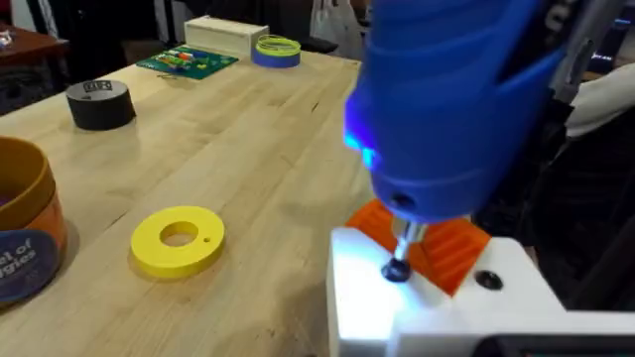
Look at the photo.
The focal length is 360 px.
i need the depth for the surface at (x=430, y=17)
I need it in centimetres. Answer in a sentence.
The distance from the camera to the surface at (x=430, y=17) is 8.9 cm.
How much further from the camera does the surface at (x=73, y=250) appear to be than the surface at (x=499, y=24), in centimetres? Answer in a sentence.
The range offset of the surface at (x=73, y=250) beyond the surface at (x=499, y=24) is 26.8 cm.
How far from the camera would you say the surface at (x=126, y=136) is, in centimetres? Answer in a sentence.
From the lens, the surface at (x=126, y=136) is about 54.0 cm away.
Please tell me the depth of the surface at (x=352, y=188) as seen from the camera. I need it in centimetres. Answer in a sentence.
Relative to the camera, the surface at (x=352, y=188) sits at a depth of 48.1 cm.
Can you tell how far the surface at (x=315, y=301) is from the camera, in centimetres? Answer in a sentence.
The range from the camera to the surface at (x=315, y=301) is 33.1 cm.
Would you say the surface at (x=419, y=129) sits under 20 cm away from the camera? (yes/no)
yes
